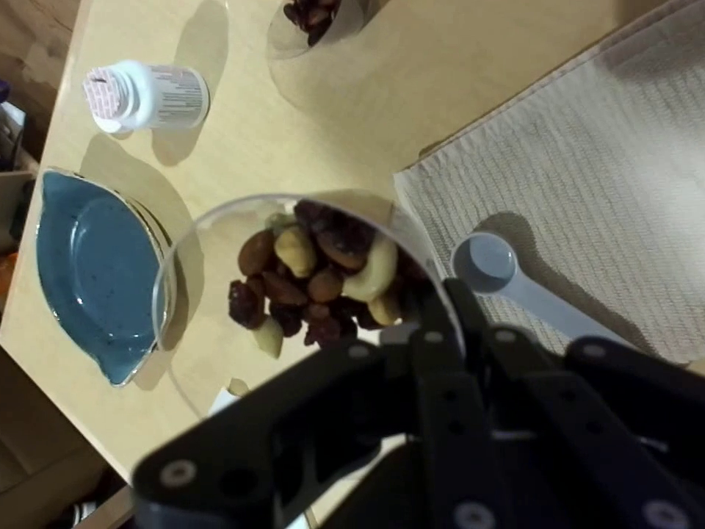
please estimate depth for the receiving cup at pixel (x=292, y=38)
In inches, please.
Maybe 16.0 inches.

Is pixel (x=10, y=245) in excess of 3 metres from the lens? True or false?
False.

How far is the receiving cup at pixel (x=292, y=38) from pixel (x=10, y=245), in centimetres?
Around 142.1 centimetres, point to point.

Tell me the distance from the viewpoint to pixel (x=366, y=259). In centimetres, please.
Around 16.4 centimetres.

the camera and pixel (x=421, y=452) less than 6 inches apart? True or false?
True.

